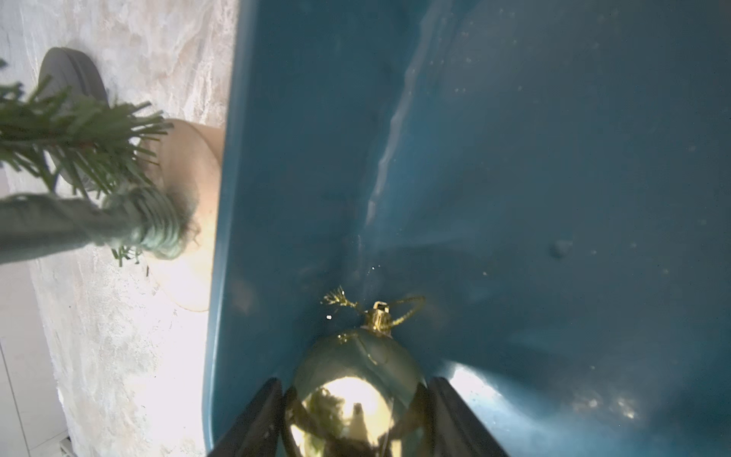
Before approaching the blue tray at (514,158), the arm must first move 2.1 in right and 2.8 in up.
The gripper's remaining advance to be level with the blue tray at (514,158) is 1.1 in.
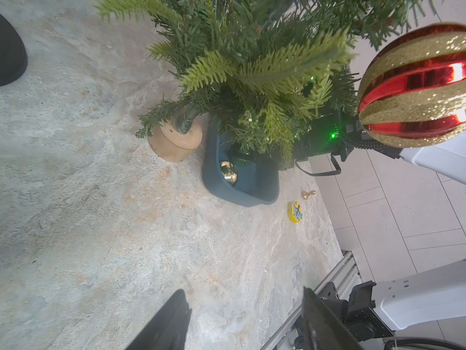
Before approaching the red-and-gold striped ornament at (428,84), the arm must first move 4.5 in right and 3.3 in up.
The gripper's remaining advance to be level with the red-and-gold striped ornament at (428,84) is 2.9 in.
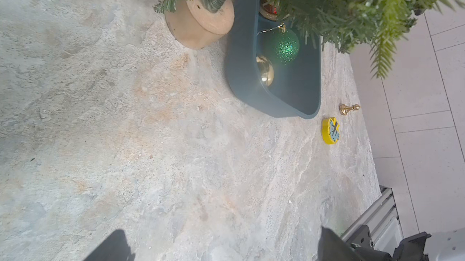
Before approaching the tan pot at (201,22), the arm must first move 1.1 in left and 1.3 in up.
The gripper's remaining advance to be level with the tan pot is 8.8 in.
